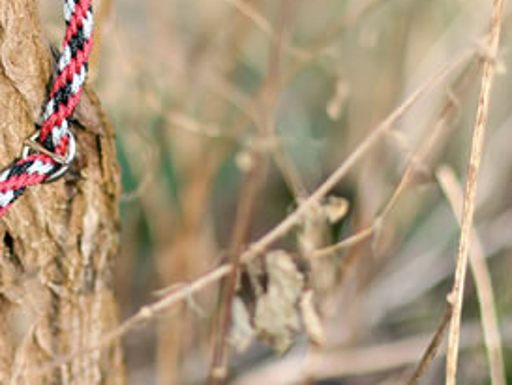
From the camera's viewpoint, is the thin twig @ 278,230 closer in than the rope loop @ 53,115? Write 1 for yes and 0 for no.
0

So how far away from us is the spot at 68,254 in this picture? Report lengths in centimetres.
45.7 centimetres

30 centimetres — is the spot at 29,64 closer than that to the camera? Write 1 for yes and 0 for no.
0

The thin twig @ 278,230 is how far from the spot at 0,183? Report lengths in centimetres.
14.1 centimetres

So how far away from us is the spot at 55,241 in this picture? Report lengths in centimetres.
45.2 centimetres

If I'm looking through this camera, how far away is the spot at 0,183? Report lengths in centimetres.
41.7 centimetres

